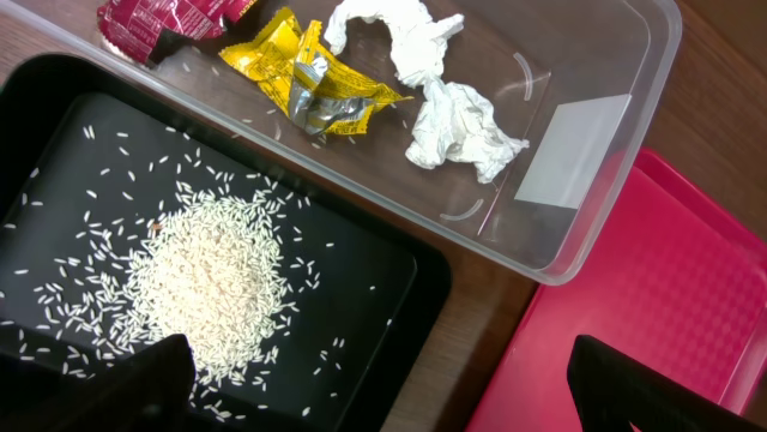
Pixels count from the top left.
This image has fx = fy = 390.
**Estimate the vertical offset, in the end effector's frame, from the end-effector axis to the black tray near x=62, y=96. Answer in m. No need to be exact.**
0.04 m up

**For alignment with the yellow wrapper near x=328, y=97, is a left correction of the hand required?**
yes

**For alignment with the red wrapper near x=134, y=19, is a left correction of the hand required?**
yes

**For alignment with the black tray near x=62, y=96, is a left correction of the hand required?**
yes

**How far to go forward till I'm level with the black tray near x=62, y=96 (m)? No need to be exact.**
0.16 m

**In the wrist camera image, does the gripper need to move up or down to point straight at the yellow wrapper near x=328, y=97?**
up

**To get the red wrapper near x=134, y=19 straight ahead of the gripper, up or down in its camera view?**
up

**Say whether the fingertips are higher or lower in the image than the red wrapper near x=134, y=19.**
lower

